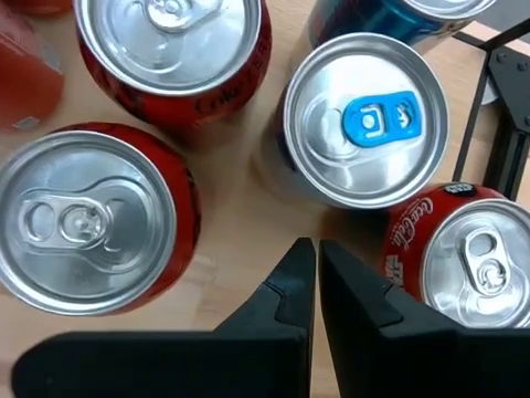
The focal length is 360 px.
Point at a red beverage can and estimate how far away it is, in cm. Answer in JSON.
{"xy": [88, 228], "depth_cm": 10.5}
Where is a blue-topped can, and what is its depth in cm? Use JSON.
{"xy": [356, 136], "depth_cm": 10.6}
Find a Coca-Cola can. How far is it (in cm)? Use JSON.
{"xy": [469, 259], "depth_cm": 12.3}
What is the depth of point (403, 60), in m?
0.110
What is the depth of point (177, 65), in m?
0.108
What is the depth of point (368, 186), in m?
0.108
